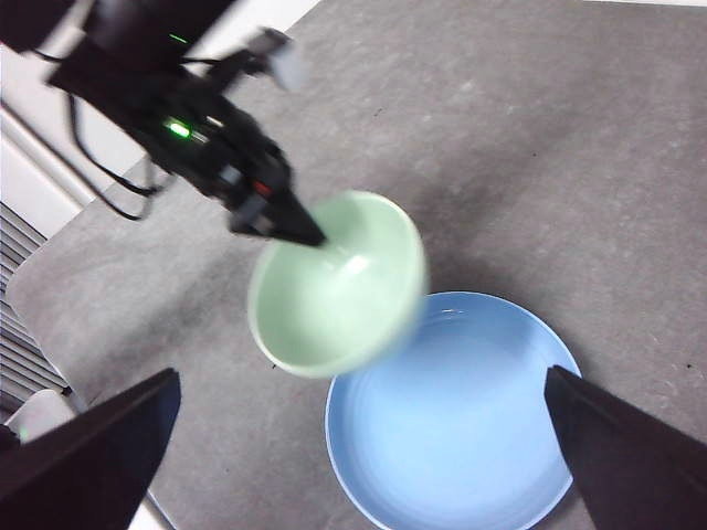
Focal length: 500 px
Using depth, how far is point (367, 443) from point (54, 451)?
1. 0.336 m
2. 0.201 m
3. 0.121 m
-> 1.
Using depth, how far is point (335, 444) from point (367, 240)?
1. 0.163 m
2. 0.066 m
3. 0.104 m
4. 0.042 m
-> 1.
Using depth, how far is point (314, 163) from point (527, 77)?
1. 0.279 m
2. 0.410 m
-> 1.
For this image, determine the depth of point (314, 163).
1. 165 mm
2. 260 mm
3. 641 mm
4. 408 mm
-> 3.
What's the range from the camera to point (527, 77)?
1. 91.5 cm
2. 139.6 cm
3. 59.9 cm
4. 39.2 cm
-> 3.
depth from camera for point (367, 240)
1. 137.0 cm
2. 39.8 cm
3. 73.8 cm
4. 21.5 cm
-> 2.
